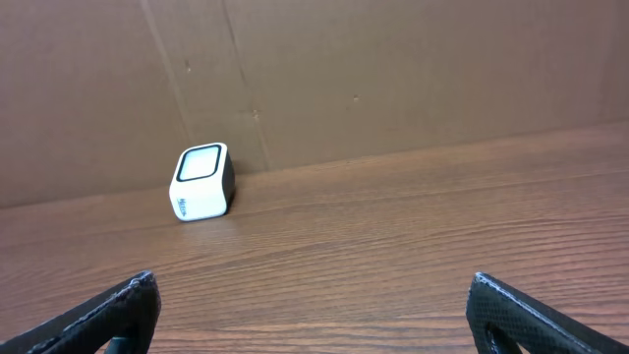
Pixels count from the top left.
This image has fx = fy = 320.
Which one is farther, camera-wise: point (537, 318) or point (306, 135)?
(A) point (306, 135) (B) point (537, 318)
A
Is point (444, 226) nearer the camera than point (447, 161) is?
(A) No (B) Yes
B
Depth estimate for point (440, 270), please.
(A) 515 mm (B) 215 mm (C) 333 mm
C
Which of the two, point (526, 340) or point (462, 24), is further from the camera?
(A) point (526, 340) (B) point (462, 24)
B
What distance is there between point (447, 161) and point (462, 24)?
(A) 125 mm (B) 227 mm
B
